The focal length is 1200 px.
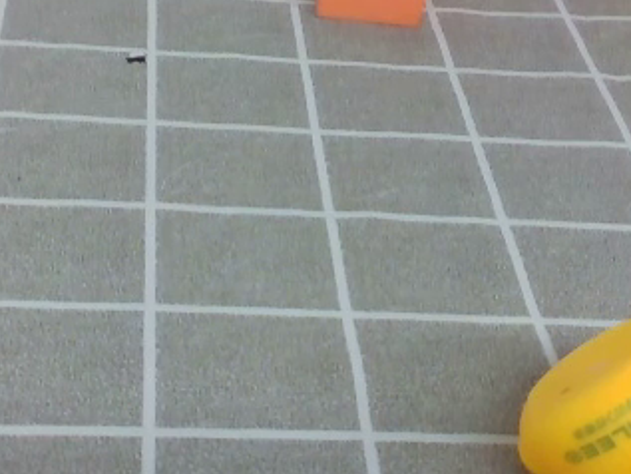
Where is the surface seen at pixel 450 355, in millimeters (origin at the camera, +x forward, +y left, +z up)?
(296, -33, -29)

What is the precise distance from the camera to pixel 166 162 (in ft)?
1.13

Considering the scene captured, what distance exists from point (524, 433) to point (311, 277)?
75 millimetres

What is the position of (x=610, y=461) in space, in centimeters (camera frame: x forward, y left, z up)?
(24.4, -5.9, -4.5)

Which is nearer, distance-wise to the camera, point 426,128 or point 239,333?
point 239,333

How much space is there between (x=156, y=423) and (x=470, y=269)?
10.1 cm

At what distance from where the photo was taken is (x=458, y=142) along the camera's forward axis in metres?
0.37

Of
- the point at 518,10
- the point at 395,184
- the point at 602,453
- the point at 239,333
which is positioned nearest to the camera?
the point at 602,453

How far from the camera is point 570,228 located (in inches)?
13.50

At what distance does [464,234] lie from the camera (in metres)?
0.34

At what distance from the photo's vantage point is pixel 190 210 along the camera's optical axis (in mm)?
328

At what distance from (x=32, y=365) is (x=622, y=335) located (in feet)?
0.44

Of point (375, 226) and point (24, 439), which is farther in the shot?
point (375, 226)

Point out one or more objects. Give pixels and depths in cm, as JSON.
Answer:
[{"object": "yellow toy duck", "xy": [626, 407], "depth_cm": 24.0}]

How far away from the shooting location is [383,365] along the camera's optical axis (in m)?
0.29

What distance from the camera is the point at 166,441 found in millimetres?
264

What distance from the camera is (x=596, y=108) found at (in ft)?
1.30
